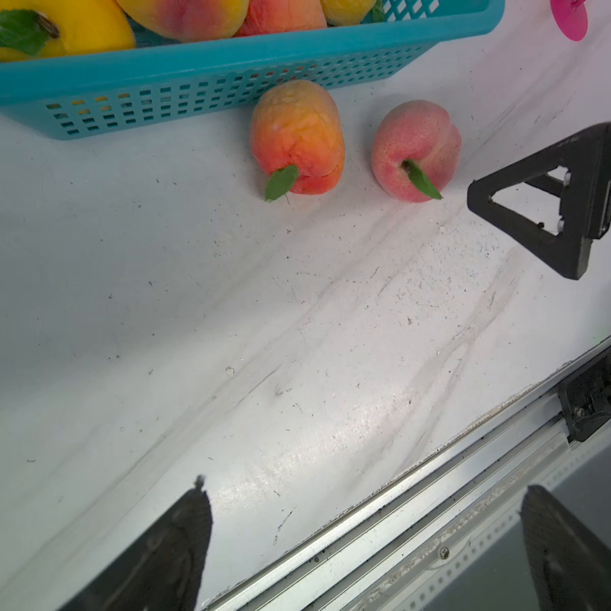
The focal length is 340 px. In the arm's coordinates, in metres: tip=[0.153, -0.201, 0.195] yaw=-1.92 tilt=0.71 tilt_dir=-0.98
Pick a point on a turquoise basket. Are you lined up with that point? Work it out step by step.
Turquoise basket: at (79, 96)
Spot straight below the gripper: (247, 400)
Error right in the image ≈ -0.086 m
Error up in the image ≈ 0.137 m
Image right, in the arm's axes = (cos(yaw), sin(yaw)) = (cos(-1.92), sin(-1.92)) = (-0.342, -0.940)
Image up, in the arm's axes = (-sin(yaw), cos(yaw)) = (0.940, -0.342)
Move = error right × image right + error up × image up = -0.086 × (-0.342, -0.940) + 0.137 × (0.940, -0.342) = (0.158, 0.034) m
New position = tip + move = (0.153, -0.201) + (0.158, 0.034) = (0.311, -0.167) m
Distance to move = √(0.158² + 0.034²) = 0.162 m
Lined up (within 0.02 m)? 0.162 ≥ 0.02, so no
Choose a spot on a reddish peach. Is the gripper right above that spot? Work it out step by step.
Reddish peach: at (418, 136)
Spot straight below the gripper: (247, 400)
Error right in the image ≈ 0.109 m
Error up in the image ≈ 0.181 m
Image right, in the arm's axes = (cos(yaw), sin(yaw)) = (cos(-1.92), sin(-1.92)) = (-0.342, -0.940)
Image up, in the arm's axes = (-sin(yaw), cos(yaw)) = (0.940, -0.342)
Move = error right × image right + error up × image up = 0.109 × (-0.342, -0.940) + 0.181 × (0.940, -0.342) = (0.133, -0.164) m
New position = tip + move = (0.153, -0.201) + (0.133, -0.164) = (0.286, -0.365) m
Distance to move = √(0.133² + (-0.164)²) = 0.211 m
Lined up (within 0.02 m)? 0.211 ≥ 0.02, so no
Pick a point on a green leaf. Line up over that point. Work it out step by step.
Green leaf: at (282, 179)
Spot straight below the gripper: (247, 400)
Error right in the image ≈ 0.017 m
Error up in the image ≈ 0.148 m
Image right, in the arm's axes = (cos(yaw), sin(yaw)) = (cos(-1.92), sin(-1.92)) = (-0.342, -0.940)
Image up, in the arm's axes = (-sin(yaw), cos(yaw)) = (0.940, -0.342)
Move = error right × image right + error up × image up = 0.017 × (-0.342, -0.940) + 0.148 × (0.940, -0.342) = (0.133, -0.067) m
New position = tip + move = (0.153, -0.201) + (0.133, -0.067) = (0.286, -0.268) m
Distance to move = √(0.133² + (-0.067)²) = 0.149 m
Lined up before moving (within 0.02 m)? 0.149 ≥ 0.02, so no
